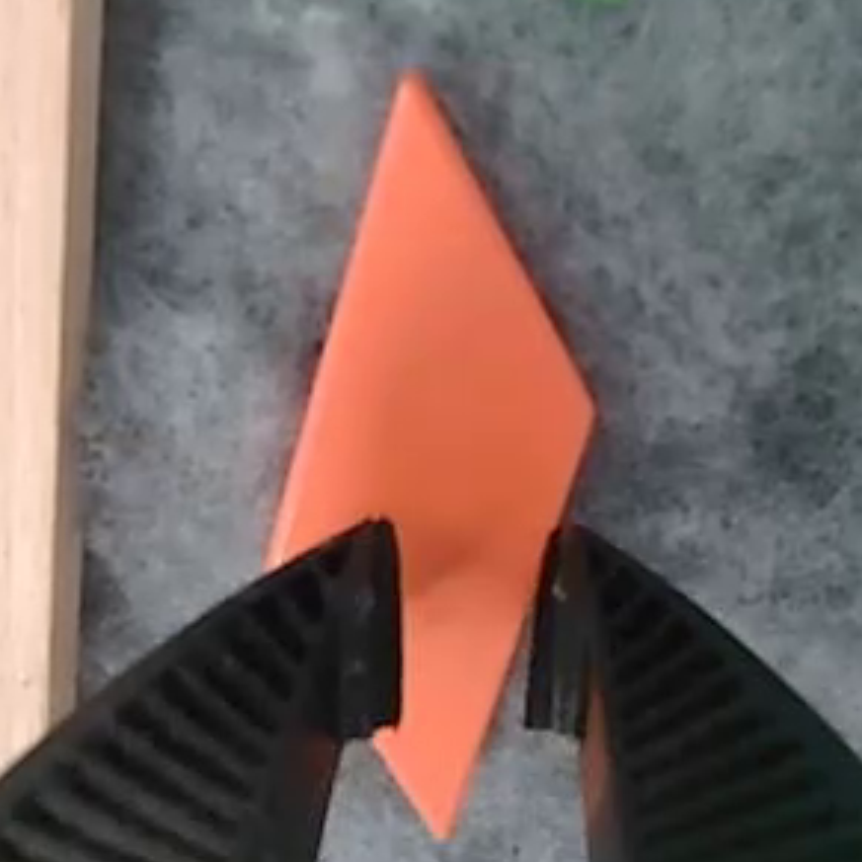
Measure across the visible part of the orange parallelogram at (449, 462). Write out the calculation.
True span ≈ 2.6 cm
Edges: (303, 421), (568, 496)
Apparent span = √((568 − 303)² + (496 − 421)²) = 275 px
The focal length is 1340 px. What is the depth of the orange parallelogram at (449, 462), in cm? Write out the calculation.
Depth = focal length × true span ÷ apparent span = 1340 × 2.6 ÷ 275 = 12.7 cm
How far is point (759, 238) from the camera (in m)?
0.13
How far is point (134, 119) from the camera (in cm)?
12.6
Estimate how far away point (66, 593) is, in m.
0.14
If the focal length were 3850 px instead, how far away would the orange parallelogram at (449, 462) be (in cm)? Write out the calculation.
Depth = focal length × true span ÷ apparent span = 3850 × 2.6 ÷ 275 = 36.4 cm
